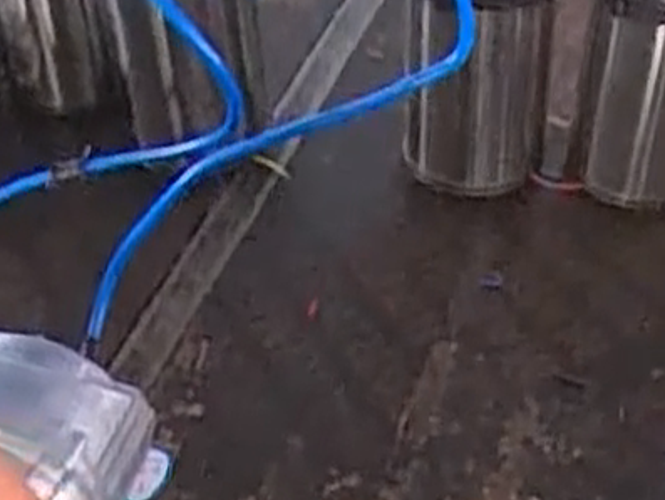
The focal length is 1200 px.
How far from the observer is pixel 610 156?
0.968 m

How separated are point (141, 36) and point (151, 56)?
0.057ft

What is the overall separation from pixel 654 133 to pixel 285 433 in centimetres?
43.9

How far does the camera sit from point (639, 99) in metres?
0.921

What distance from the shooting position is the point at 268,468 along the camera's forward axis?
785 millimetres

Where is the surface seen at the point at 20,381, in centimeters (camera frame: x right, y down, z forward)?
(-16.6, 7.0, 69.0)

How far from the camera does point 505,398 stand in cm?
88.0

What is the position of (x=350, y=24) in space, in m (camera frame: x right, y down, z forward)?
(0.019, -0.233, 1.244)

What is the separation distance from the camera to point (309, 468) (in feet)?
2.583

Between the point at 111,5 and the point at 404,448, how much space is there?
428 mm

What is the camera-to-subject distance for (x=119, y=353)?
85.5 centimetres

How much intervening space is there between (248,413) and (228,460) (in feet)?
0.132

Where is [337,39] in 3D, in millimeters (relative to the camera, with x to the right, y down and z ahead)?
(6, -221, 1266)

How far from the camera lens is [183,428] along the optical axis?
810 millimetres

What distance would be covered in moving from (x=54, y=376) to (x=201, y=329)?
18.4 cm

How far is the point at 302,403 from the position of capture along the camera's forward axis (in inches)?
32.68

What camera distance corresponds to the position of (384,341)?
2.920 ft

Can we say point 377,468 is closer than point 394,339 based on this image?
Yes

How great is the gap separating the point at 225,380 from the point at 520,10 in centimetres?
34.4
